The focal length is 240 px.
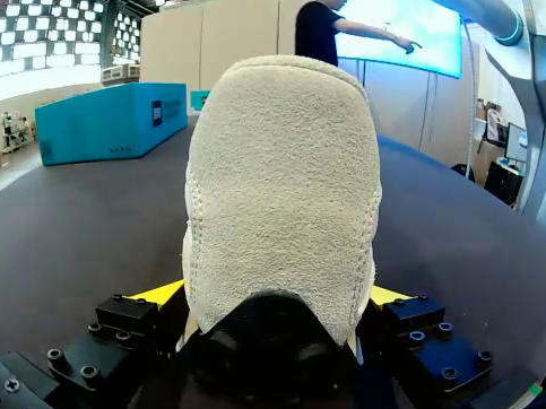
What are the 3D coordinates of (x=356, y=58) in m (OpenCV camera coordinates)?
(0.645, -1.112, 1.500)

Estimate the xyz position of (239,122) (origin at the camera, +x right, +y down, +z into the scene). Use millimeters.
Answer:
(-10, -25, 70)

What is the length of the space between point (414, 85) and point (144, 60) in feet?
9.544

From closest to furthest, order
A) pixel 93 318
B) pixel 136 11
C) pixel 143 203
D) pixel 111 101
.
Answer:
pixel 93 318
pixel 143 203
pixel 111 101
pixel 136 11

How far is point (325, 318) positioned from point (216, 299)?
0.121 ft

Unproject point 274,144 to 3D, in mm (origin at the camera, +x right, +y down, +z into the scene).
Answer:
(0, -18, 70)

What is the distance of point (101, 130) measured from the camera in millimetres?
350

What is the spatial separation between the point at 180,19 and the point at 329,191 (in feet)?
9.028

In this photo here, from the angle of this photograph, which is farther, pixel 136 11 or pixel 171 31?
pixel 136 11

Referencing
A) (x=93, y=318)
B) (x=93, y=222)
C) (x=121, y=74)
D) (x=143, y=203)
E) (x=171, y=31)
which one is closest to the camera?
(x=93, y=318)

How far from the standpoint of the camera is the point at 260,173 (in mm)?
71

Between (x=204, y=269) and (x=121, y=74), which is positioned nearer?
(x=204, y=269)

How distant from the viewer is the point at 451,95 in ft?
6.096

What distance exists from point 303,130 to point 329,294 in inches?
2.08

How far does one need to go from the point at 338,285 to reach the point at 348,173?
0.036 meters

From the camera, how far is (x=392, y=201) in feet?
0.877

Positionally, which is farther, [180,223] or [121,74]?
[121,74]

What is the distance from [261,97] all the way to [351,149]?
0.106 ft

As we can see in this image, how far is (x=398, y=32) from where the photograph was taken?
49.24 inches

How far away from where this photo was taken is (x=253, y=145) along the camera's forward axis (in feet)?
0.232

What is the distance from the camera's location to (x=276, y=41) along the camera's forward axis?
1841mm

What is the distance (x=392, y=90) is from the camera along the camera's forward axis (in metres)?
1.937

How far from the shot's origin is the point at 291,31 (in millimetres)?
1775
